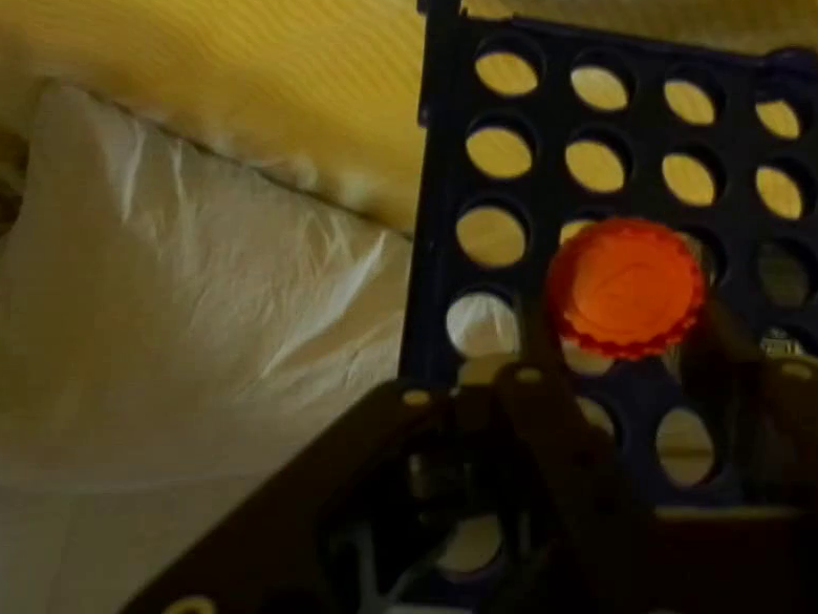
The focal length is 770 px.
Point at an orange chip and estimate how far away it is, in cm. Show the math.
Position in the image: (629, 283)
Edge pixels: (546, 289), (706, 289)
Apparent size = 706 − 546 = 160 px
Actual size ≈ 3.2 cm
Distance from the camera = focal length × actual size ÷ apparent size = 770 × 3.2 ÷ 160 = 15.4 cm
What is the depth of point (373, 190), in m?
0.52
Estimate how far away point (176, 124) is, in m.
0.45
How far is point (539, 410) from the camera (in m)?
0.12
